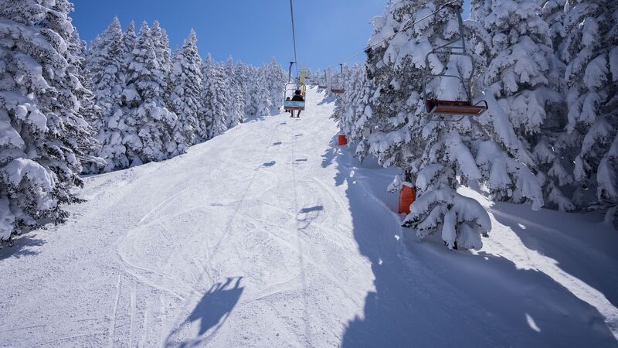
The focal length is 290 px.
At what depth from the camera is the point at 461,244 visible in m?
8.85

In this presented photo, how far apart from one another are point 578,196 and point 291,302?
14.6 meters

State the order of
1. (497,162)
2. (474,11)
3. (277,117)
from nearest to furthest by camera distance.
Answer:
(497,162) < (474,11) < (277,117)

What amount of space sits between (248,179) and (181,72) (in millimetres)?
20785

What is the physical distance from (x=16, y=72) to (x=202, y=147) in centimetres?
2131

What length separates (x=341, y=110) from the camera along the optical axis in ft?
125

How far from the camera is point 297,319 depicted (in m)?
6.53

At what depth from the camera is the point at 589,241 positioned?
11.1 m

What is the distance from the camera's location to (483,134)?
9602mm

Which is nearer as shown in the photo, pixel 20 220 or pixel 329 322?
pixel 329 322

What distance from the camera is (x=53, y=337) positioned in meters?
5.82

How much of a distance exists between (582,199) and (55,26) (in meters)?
23.5

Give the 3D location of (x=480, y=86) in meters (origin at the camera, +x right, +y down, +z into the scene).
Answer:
(5.67, -2.90, 9.62)

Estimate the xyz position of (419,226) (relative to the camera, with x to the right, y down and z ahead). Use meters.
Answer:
(3.64, 1.75, 9.60)

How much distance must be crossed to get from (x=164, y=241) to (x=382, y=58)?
11494 millimetres

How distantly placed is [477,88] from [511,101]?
18.8 feet

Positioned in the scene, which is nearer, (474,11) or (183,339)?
(183,339)

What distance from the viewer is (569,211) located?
1323cm

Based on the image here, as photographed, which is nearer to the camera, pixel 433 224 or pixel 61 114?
pixel 433 224

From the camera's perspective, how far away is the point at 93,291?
7312mm

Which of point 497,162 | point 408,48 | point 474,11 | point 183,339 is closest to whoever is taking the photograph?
point 183,339

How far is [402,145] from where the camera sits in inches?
498

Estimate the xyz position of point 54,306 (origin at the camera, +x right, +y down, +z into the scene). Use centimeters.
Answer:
(-590, 307, 674)
